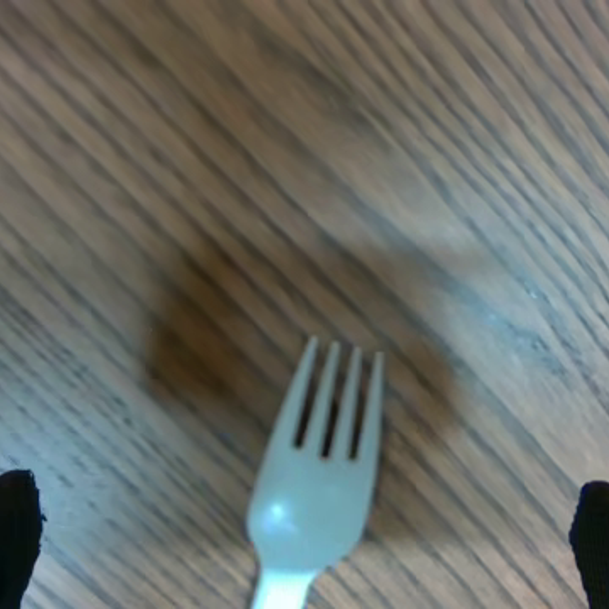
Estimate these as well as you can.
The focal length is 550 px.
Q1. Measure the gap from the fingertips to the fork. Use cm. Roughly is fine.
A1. It measures 3cm.

